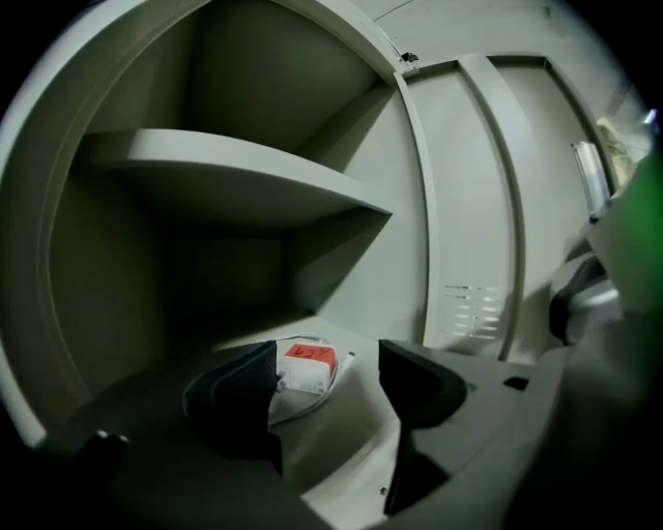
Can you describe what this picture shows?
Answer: A wide-angle view past two dark gripper fingers shows a small white object with a red label and a pale cable, in front of an open grey locker with an inner shelf and a vented door.
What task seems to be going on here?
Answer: A gripper seems to be moving a small white item with a cable into or out of an open locker.
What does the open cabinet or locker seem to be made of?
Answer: Painted metal
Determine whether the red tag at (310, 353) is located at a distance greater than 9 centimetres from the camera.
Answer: Yes
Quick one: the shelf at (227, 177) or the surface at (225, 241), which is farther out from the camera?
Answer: The surface at (225, 241)
